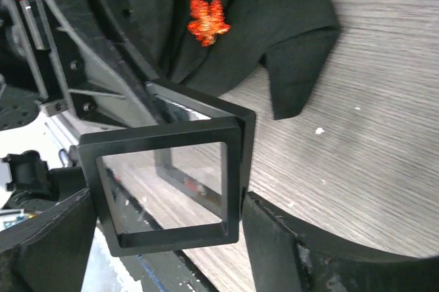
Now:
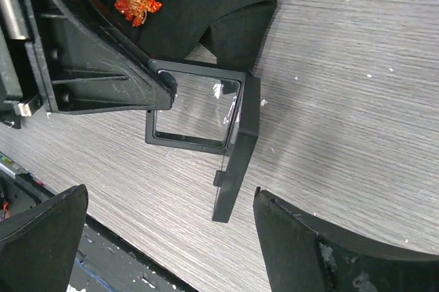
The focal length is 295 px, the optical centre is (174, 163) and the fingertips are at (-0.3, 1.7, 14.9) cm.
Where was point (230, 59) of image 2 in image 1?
[283, 85]
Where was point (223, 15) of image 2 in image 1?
[280, 41]
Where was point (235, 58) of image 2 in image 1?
[288, 84]
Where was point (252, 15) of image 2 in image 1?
[311, 41]
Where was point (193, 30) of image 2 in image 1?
[253, 53]
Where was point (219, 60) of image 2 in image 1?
[272, 85]
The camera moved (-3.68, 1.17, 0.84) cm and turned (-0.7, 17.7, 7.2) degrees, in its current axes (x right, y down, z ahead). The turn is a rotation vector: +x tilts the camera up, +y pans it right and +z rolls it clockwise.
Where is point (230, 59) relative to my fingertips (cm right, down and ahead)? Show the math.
Same point in image 1: (283, 85)
Lens distortion: small
Without the rotation = (283, 85) rotated by (0.7, -17.7, -7.2) degrees = (178, 79)
Parallax in x = 178 - 230 = -52 px
Pixels from centre = 178 - 174 = 4 px
Depth = (focal length · move right - pixels from centre · move ahead) / parallax = (295 · (-3.68) - 4 · 0.84) / (-52) = (-1085.6 - 3.36) / (-52) = -1088.96 / (-52) = 20.9 cm
Right of the camera = (x - centre x) · depth / focal length = (230 - 174) · 20.9 / 295 = 4.0 cm
Down from the camera = (y - centre y) · depth / focal length = (59 - 163) · 20.9 / 295 = -7.4 cm
From the fingertips = (right, down, depth) - fingertips = (4.0, -7.4, 20.9) - (-0.3, 1.7, 14.9) = (4.3, -9.1, 6.0) cm
If I closed now, would that point be between the fingertips? no
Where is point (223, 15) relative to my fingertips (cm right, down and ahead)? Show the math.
Same point in image 1: (280, 41)
Lens distortion: small
Without the rotation = (280, 41) rotated by (0.7, -17.7, -7.2) degrees = (170, 37)
Parallax in x = 170 - 223 = -53 px
Pixels from centre = 170 - 174 = -4 px
Depth = (focal length · move right - pixels from centre · move ahead) / parallax = (295 · (-3.68) - (-4) · 0.84) / (-53) = (-1085.6 - (-3.36)) / (-53) = -1082.24 / (-53) = 20.4 cm
Right of the camera = (x - centre x) · depth / focal length = (223 - 174) · 20.4 / 295 = 3.4 cm
Down from the camera = (y - centre y) · depth / focal length = (15 - 163) · 20.4 / 295 = -10.2 cm
From the fingertips = (right, down, depth) - fingertips = (3.4, -10.2, 20.4) - (-0.3, 1.7, 14.9) = (3.7, -11.9, 5.5) cm
If I closed now, would that point be between the fingertips? no
